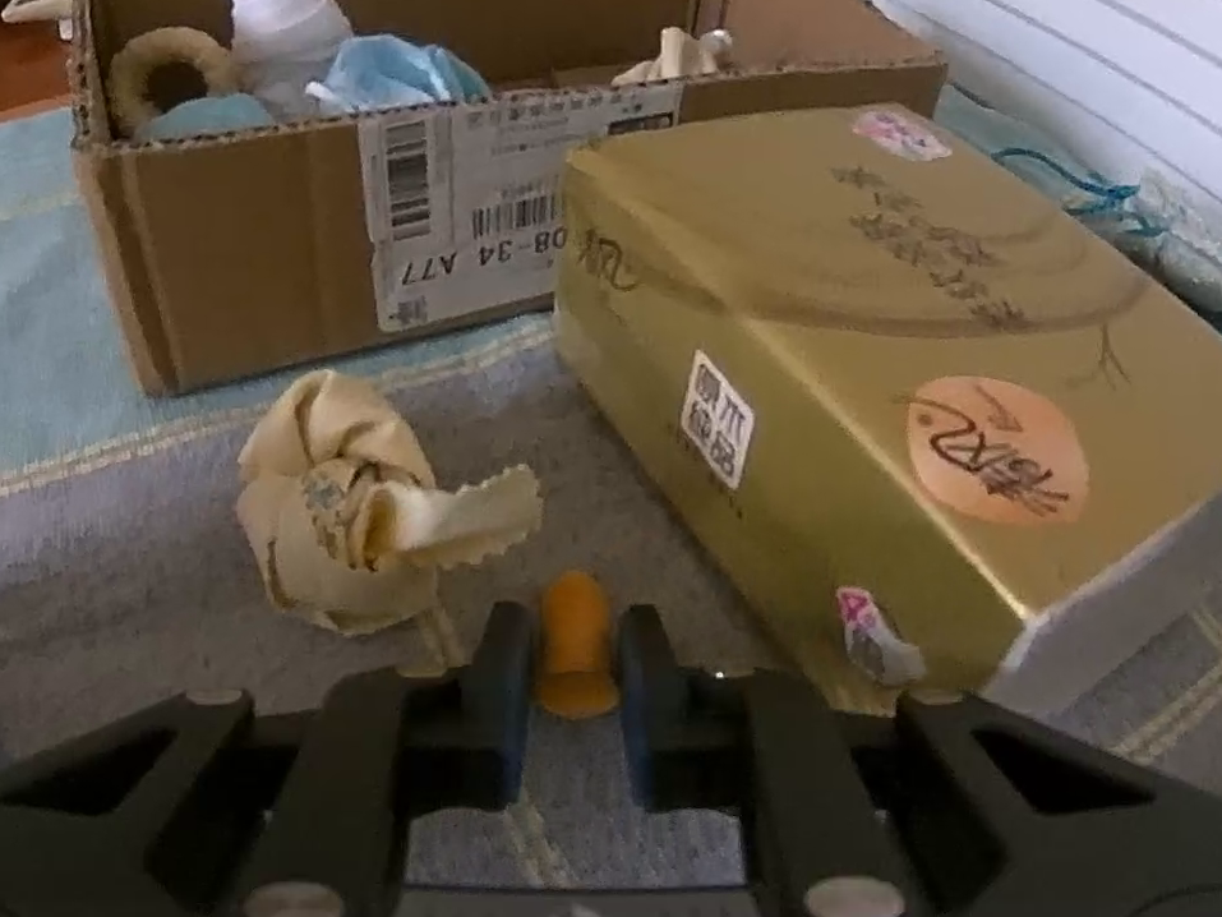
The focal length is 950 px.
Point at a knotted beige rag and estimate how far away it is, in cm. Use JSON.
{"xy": [363, 520], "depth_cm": 14.9}
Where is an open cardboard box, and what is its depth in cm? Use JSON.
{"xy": [280, 258], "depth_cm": 19.8}
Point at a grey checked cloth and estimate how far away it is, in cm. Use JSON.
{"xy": [75, 603], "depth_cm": 16.8}
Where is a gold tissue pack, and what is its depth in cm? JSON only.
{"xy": [905, 386], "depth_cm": 13.7}
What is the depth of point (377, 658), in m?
0.166
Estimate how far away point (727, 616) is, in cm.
17.5
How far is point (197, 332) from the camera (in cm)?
20.1
